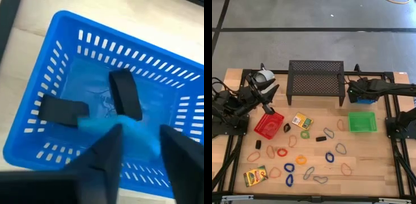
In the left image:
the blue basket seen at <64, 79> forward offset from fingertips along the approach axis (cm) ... 8.0
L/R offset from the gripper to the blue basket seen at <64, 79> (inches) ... left 2.8
